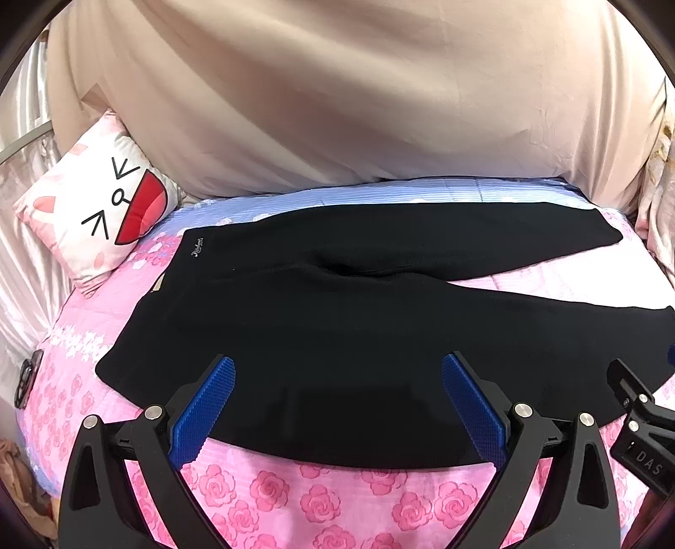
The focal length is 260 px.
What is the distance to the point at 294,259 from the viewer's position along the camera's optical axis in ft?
1.141

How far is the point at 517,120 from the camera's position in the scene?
308mm

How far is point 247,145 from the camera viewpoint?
0.444 meters

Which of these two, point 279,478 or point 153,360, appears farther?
point 153,360

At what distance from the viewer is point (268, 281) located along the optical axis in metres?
0.330

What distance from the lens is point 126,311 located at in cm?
33.8

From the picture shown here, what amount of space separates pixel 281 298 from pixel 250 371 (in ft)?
0.325

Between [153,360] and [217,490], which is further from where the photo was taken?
[153,360]

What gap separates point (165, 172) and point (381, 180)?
0.534 m

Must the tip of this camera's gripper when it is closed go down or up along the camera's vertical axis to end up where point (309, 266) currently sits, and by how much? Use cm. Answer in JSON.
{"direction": "up", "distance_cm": 5.6}

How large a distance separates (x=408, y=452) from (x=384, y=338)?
0.382ft

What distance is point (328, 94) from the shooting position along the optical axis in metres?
0.329

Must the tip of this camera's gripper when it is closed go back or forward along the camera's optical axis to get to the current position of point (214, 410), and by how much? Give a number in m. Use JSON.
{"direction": "back", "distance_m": 0.042}

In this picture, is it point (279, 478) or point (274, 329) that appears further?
point (274, 329)

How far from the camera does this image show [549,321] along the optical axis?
0.759 ft

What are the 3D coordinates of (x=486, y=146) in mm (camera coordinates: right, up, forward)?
(268, 248, 373)

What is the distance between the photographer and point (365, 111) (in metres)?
0.350

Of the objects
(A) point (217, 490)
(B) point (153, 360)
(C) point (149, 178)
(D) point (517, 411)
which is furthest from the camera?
(C) point (149, 178)

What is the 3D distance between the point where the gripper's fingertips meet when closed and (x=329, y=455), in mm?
113

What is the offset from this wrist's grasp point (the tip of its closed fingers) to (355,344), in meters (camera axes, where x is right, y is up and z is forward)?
(0.016, -0.026, 0.123)

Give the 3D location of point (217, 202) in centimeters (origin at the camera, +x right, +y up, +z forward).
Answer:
(-30.0, 20.1, 57.7)

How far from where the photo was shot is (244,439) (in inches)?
7.50

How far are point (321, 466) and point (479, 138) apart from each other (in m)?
0.514

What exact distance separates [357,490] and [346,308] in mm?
186

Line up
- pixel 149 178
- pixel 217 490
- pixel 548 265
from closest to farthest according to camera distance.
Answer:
1. pixel 217 490
2. pixel 548 265
3. pixel 149 178

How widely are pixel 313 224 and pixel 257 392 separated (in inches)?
10.69

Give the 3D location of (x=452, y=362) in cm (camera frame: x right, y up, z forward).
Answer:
(5.0, -3.5, 10.4)
